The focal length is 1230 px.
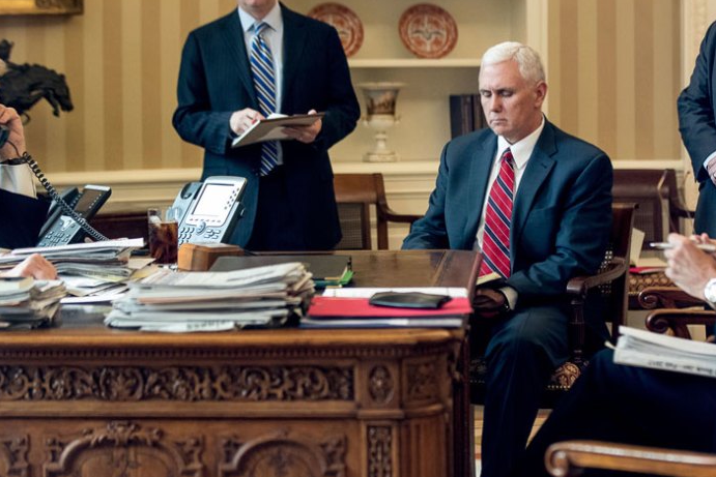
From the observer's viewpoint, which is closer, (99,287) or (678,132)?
(99,287)

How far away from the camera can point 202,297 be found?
221 cm

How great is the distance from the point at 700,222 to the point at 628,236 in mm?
358

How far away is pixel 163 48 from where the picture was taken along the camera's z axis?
542cm

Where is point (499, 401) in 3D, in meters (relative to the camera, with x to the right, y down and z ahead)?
(0.35, 0.40, 3.06)

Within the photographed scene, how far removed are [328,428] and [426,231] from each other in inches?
63.2

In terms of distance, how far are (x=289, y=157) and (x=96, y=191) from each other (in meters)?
1.03

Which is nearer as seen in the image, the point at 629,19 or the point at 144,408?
the point at 144,408

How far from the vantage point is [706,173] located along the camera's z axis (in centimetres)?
380

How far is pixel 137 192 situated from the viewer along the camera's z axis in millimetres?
5411

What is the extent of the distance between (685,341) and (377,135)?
134 inches

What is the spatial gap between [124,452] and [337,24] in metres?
3.80

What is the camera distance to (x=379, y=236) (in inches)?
206

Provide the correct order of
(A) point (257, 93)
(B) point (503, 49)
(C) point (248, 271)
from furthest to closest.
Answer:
(A) point (257, 93) > (B) point (503, 49) > (C) point (248, 271)

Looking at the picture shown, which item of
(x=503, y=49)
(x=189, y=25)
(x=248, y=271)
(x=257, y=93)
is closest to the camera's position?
(x=248, y=271)

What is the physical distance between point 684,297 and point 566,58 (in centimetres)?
186

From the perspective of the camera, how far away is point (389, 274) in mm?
2868

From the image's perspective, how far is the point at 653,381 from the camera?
2.60 m

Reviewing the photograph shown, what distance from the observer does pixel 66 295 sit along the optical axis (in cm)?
256

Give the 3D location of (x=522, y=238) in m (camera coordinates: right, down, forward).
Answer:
(0.47, 0.00, 3.47)

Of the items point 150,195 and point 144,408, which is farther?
point 150,195

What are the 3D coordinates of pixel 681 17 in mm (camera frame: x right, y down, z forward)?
(1474, -1011, 5562)

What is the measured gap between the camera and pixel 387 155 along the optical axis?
5.72 metres
